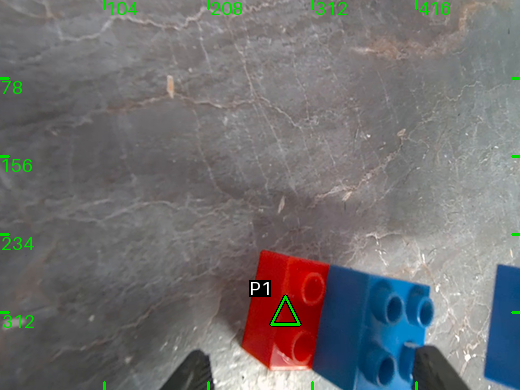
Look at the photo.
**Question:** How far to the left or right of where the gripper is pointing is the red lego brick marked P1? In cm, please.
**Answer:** 0.7 to the left

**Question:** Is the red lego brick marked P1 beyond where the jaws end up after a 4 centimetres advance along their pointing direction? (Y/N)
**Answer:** N

